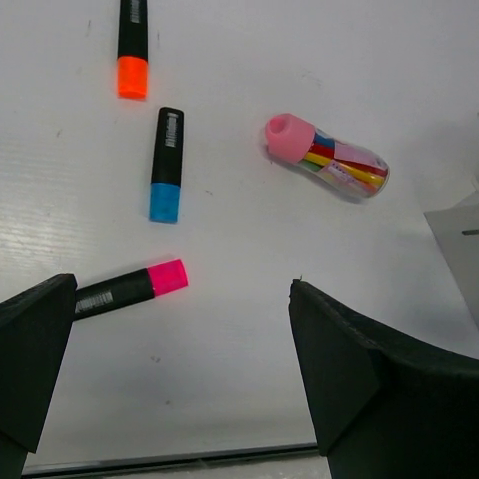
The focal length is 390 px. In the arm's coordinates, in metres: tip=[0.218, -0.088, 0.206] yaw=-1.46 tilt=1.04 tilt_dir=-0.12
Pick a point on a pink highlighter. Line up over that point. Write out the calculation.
Pink highlighter: pixel (131, 287)
Going straight down, the gripper lands at: (107, 286)
Gap right in the picture ≈ 0.019 m
Gap up in the picture ≈ -0.001 m
Picture right, in the arm's axes = (cos(yaw), sin(yaw)) = (cos(-1.46), sin(-1.46)) = (0.111, -0.994)
Picture up, in the arm's axes = (-sin(yaw), cos(yaw)) = (0.994, 0.111)
Move = gap right · picture right + gap up · picture up = 0.019 · (0.111, -0.994) + (-0.001) · (0.994, 0.111) = (0.001, -0.019) m
Target = tip + move = (0.218, -0.088) + (0.001, -0.019) = (0.219, -0.107) m
Distance to move = √(0.001² + (-0.019)²) = 0.019 m
Lined up before moving (within 0.02 m)? 0.019 < 0.02, so yes
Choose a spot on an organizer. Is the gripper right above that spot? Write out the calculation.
Organizer: pixel (476, 259)
Going straight down, the gripper lands at: (107, 286)
Gap right in the picture ≈ 0.401 m
Gap up in the picture ≈ 0.033 m
Picture right, in the arm's axes = (cos(yaw), sin(yaw)) = (cos(-1.46), sin(-1.46)) = (0.111, -0.994)
Picture up, in the arm's axes = (-sin(yaw), cos(yaw)) = (0.994, 0.111)
Move = gap right · picture right + gap up · picture up = 0.401 · (0.111, -0.994) + 0.033 · (0.994, 0.111) = (0.077, -0.395) m
Target = tip + move = (0.218, -0.088) + (0.077, -0.395) = (0.295, -0.483) m
Distance to move = √(0.077² + (-0.395)²) = 0.402 m
Lined up (within 0.02 m)? 0.402 ≥ 0.02, so no
